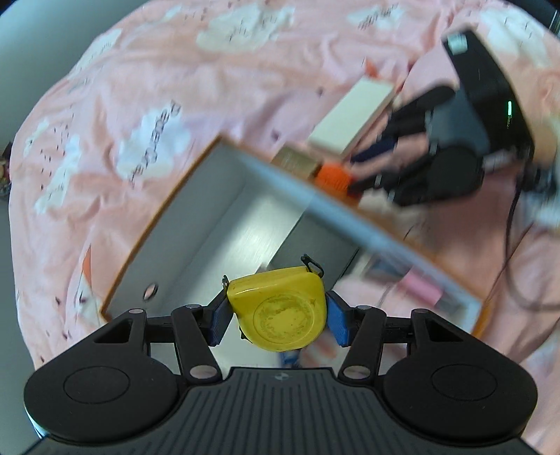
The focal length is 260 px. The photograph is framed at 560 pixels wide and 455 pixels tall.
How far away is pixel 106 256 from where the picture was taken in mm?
305

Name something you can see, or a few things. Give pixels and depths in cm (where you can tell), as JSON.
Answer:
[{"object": "open orange box", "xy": [196, 182]}, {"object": "yellow tape measure", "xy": [280, 311], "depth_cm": 12.5}]

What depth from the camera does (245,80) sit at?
0.334 metres

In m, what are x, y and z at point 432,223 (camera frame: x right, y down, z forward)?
(0.159, -0.011, 0.242)

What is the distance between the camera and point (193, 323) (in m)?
0.087

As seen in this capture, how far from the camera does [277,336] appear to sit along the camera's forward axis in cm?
12.7

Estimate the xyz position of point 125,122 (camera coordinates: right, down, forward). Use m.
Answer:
(-0.254, -0.182, 0.344)

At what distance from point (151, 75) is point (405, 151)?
15.83 inches

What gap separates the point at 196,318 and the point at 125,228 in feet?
0.990

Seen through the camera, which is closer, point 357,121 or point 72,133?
point 357,121

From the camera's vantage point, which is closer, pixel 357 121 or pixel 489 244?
pixel 489 244

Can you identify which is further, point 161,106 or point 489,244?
point 161,106

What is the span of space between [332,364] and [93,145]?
49.2 centimetres

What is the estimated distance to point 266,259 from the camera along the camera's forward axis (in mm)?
285

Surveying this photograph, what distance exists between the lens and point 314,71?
35.1 cm

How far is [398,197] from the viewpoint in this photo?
176 mm

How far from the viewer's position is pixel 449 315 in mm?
182

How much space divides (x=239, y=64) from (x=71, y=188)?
0.372m
